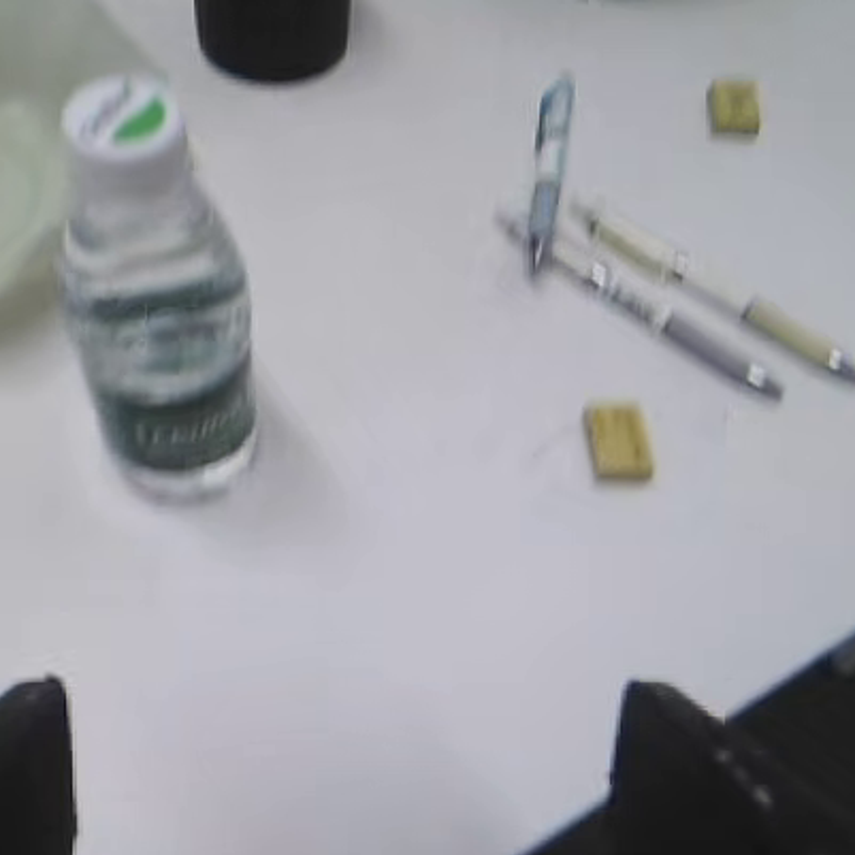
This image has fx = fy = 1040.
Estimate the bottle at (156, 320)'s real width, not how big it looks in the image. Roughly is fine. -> Maybe 5 cm.
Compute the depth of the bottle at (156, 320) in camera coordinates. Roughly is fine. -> The bottle at (156, 320) sits about 30 cm away.
